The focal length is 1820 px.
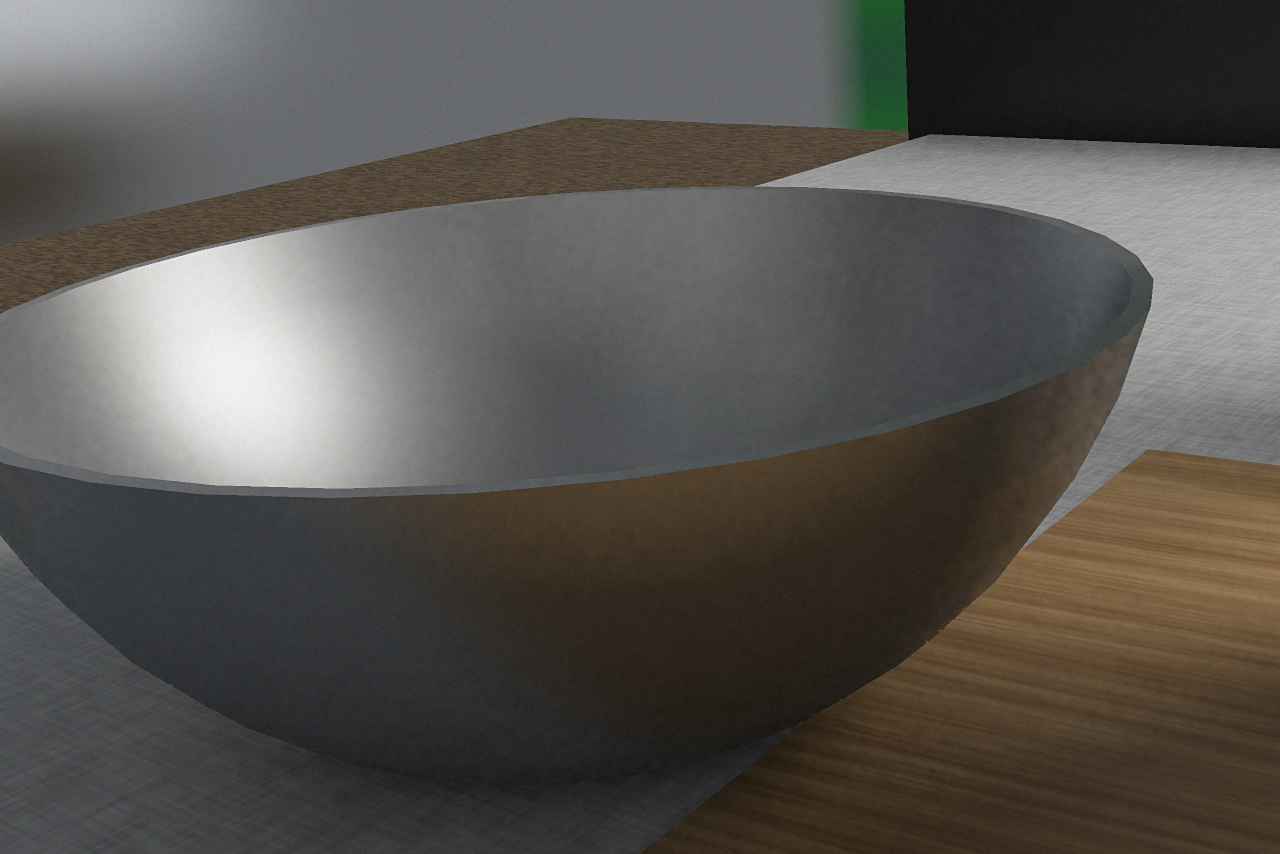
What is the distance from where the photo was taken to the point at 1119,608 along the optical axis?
1.010 ft

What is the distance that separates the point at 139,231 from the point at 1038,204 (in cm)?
443.2

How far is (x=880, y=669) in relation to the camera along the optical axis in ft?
0.819

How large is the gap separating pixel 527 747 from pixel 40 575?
6.9 cm

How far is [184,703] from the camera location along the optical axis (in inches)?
11.87

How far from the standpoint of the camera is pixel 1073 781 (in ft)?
0.830

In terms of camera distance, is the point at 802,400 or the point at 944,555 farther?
the point at 802,400

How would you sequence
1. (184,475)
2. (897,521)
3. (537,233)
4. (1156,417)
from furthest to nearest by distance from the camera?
1. (1156,417)
2. (537,233)
3. (184,475)
4. (897,521)

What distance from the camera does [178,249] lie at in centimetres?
452.1

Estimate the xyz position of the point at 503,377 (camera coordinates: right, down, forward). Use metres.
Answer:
(-0.027, -0.010, 0.364)

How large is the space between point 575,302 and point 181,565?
16.7 centimetres

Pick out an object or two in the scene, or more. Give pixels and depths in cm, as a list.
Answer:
- bowl (547, 384): 36.4 cm

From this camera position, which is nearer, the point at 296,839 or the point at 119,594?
the point at 119,594

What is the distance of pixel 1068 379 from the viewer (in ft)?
0.737

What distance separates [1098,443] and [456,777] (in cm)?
19.6

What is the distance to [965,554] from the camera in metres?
0.231

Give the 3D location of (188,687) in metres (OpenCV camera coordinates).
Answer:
(-0.060, 0.035, 0.241)

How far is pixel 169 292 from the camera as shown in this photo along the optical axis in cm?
33.5
